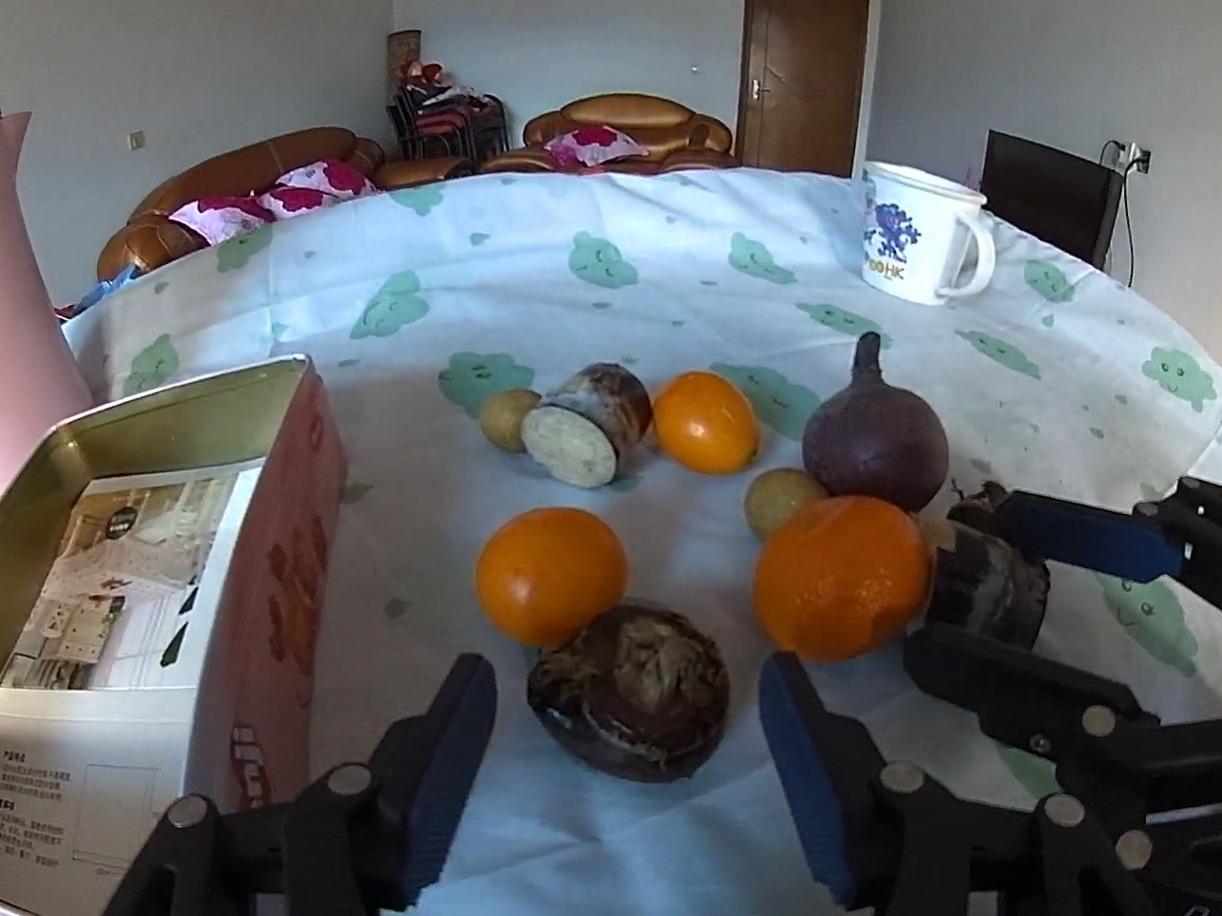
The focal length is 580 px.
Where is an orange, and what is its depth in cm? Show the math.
Position in the image: (551, 570)
Edge pixels: (489, 618), (608, 527)
Size in pixels = sqrt((608 - 489)^2 + (618 - 527)^2) = 150 px
Actual size ≈ 3.8 cm
Depth = focal length * actual size / size in pixels = 580 * 3.8 / 150 = 14.7 cm
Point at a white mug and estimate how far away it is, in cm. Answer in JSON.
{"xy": [921, 218], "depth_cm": 33.2}
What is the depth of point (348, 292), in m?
0.323
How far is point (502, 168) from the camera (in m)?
2.940
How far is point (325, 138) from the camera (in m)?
2.495
